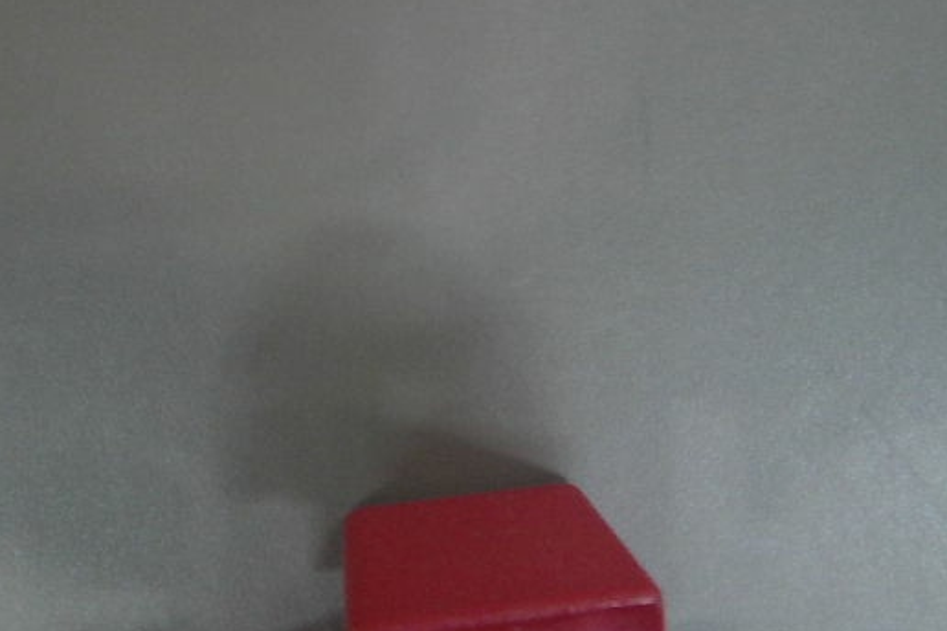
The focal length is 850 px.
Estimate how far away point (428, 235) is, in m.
0.177
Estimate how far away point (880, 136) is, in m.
0.191
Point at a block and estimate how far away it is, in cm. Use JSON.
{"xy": [492, 575], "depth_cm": 14.1}
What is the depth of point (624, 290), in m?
0.183
